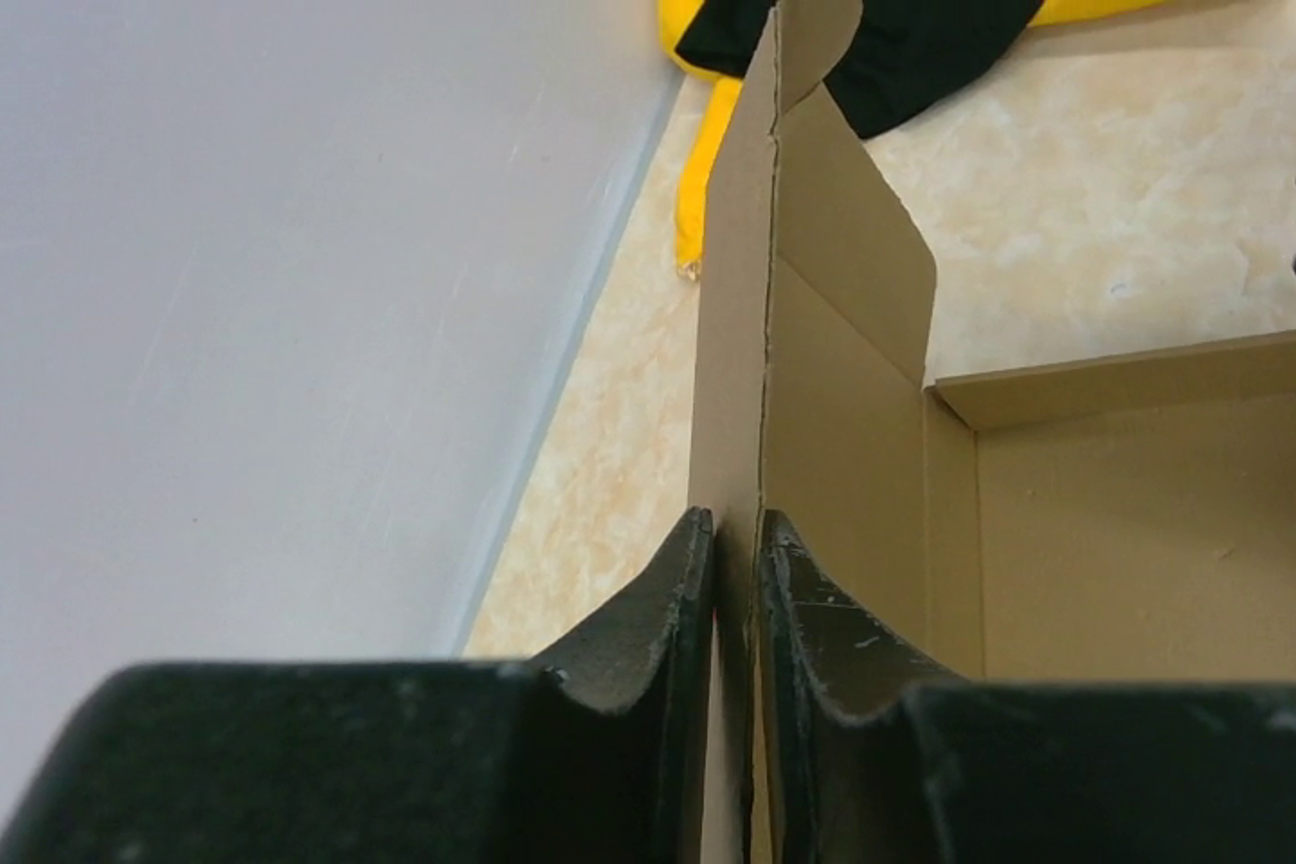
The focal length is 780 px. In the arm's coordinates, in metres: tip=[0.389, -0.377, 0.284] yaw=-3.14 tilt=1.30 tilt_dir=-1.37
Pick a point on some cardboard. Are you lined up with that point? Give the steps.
Cardboard: pixel (1192, 513)
Going straight down, the gripper lands at: (1063, 643)
Offset right in the picture ≈ 0.060 m
Offset up in the picture ≈ 0.050 m
Picture right, in the arm's axes = (cos(yaw), sin(yaw)) = (cos(-3.14), sin(-3.14)) = (-1.000, -0.002)
Picture up, in the arm's axes = (-sin(yaw), cos(yaw)) = (0.002, -1.000)
Move = offset right × picture right + offset up × picture up = 0.060 × (-1.000, -0.002) + 0.050 × (0.002, -1.000) = (-0.060, -0.050) m
New position = tip + move = (0.389, -0.377) + (-0.060, -0.050) = (0.329, -0.427) m
Distance to move = √((-0.060)² + (-0.050)²) = 0.078 m
Lined up (within 0.02 m)? 0.078 ≥ 0.02, so no
